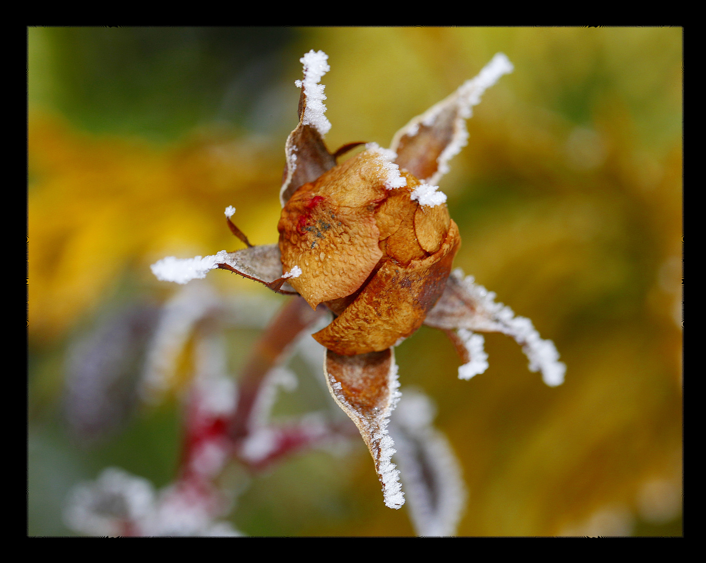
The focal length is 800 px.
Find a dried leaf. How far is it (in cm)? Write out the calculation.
Location: (370, 407)
Opposite edges: (354, 355), (398, 506)
Apparent size = √((398 - 354)² + (506 - 355)²) = 157 px
True size ≈ 1.6 cm
Depth = focal length · true size / apparent size = 800 · 1.6 / 157 = 8.2 cm
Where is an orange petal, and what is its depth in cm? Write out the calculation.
Location: (335, 229)
Opposite edges: (307, 302), (366, 151)
Apparent size = √((366 - 307)² + (302 - 151)²) = 162 px
True size ≈ 1.6 cm
Depth = focal length · true size / apparent size = 800 · 1.6 / 162 = 7.9 cm
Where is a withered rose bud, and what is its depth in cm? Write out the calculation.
Location: (368, 251)
Opposite edges: (351, 158), (385, 349)
Apparent size = √((385 - 351)² + (349 - 158)²) = 194 px
True size ≈ 1.9 cm
Depth = focal length · true size / apparent size = 800 · 1.9 / 194 = 7.8 cm
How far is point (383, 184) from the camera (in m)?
0.08
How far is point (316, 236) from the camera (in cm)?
7.8
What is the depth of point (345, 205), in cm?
7.7
